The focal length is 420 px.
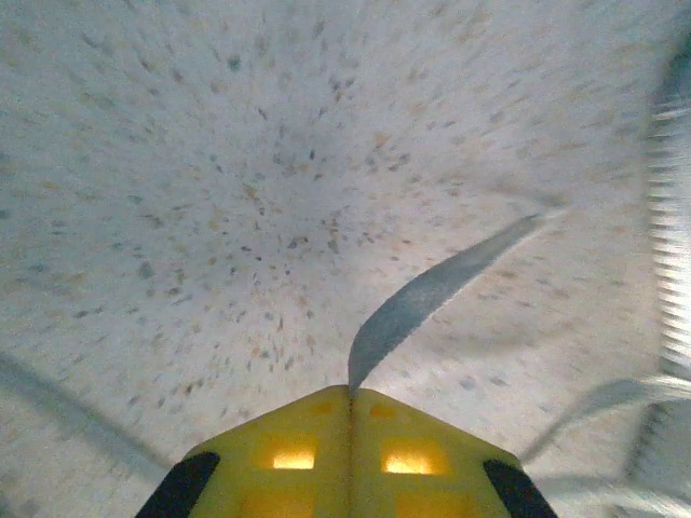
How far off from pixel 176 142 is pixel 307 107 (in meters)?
0.04

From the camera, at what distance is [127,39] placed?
10.7cm

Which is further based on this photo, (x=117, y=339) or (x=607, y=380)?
(x=607, y=380)

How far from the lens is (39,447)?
12.7 cm

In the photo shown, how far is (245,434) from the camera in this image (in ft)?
0.23

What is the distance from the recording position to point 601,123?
0.434 feet

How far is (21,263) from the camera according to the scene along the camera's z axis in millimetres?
115

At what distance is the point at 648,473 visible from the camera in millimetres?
156

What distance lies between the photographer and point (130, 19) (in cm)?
10.6

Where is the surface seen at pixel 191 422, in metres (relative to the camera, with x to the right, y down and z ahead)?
(-0.049, 0.052, 0.133)

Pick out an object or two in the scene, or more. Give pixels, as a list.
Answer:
- flat white lace (432, 291)

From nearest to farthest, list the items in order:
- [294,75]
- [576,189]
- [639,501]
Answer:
[294,75], [576,189], [639,501]

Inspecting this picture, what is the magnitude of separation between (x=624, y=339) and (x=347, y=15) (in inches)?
5.71

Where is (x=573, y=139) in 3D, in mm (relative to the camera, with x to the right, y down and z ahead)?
(72, -38, 132)

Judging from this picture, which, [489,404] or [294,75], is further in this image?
[489,404]

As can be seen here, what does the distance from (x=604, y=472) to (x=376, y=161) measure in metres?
0.15

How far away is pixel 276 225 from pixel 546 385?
0.11 metres

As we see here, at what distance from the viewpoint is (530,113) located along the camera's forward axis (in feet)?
0.42
